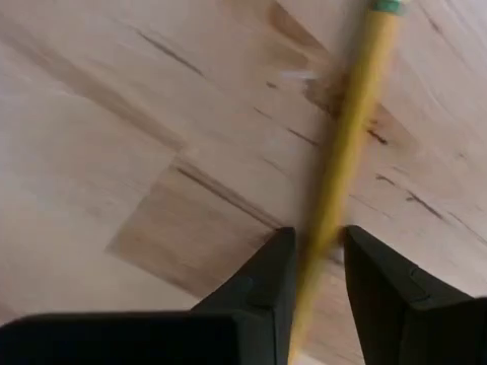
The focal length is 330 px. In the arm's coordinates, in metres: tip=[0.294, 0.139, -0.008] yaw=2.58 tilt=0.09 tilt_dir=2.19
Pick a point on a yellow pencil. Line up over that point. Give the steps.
Yellow pencil: at (346, 142)
Where the gripper would land: (317, 238)
Error right in the image ≈ 0.007 m
Error up in the image ≈ 0.033 m
Image right, in the arm's axes = (cos(yaw), sin(yaw)) = (cos(2.58), sin(2.58)) = (-0.846, 0.533)
Image up, in the arm's axes = (-sin(yaw), cos(yaw)) = (-0.533, -0.846)
Move = error right × image right + error up × image up = 0.007 × (-0.846, 0.533) + 0.033 × (-0.533, -0.846) = (-0.024, -0.024) m
Goal = tip + move = (0.294, 0.139) + (-0.024, -0.024) = (0.270, 0.115) m
Distance to move = √((-0.024)² + (-0.024)²) = 0.034 m
Already lined up (within 0.02 m)? 0.034 ≥ 0.02, so no
